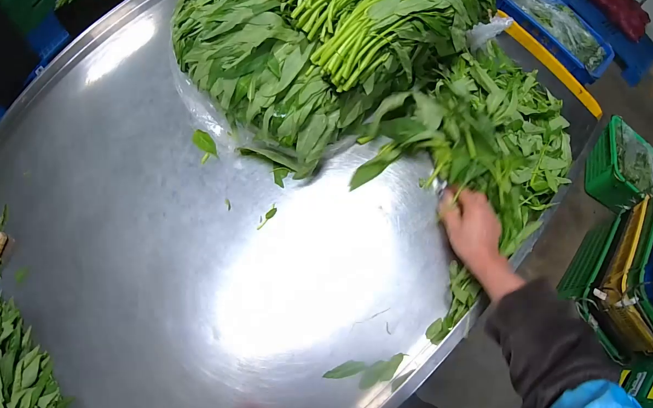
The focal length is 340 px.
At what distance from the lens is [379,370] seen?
0.456 metres

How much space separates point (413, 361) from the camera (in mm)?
466

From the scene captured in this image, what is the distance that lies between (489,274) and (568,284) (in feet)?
4.216

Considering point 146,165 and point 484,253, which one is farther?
point 146,165

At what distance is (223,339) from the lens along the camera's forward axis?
1.503 ft

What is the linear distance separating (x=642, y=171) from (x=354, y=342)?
2.084 m

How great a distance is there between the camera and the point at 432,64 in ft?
1.946

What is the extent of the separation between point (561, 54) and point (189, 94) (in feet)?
4.864

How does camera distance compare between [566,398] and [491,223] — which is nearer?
[566,398]

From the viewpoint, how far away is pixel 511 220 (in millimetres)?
472

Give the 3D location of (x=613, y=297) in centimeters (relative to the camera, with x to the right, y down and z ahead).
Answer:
(104.9, 32.0, 87.4)

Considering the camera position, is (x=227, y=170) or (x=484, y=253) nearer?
(x=484, y=253)

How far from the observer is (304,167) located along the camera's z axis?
50.2 centimetres

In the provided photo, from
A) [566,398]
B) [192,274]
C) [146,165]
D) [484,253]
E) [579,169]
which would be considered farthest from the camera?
[579,169]

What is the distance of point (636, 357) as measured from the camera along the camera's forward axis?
0.877m

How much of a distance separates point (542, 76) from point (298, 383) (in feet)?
3.036

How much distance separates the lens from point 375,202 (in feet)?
1.748

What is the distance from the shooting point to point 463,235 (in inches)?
17.87

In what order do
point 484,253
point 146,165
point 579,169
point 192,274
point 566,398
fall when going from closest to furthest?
point 566,398
point 484,253
point 192,274
point 146,165
point 579,169

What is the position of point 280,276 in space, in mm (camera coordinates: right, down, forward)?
(-70, 106, 492)

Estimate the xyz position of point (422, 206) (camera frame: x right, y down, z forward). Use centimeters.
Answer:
(15.5, 0.3, 53.5)

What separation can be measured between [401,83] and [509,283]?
376mm

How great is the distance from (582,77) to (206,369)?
1734mm
